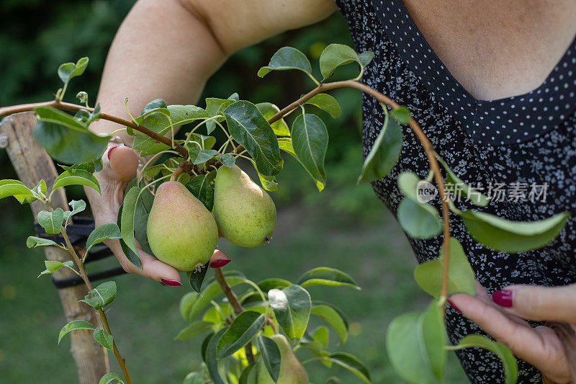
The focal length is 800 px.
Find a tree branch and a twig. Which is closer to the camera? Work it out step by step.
Tree branch: at (100, 310), depth ≈ 78.3 cm
Twig: at (419, 136), depth ≈ 62.1 cm
Compare the depths: 62.1 < 78.3
Closer to the camera: twig
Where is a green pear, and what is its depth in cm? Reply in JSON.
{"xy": [181, 228], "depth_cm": 72.0}
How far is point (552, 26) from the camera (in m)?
0.728
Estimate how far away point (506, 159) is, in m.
0.771
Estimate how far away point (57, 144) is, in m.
0.623
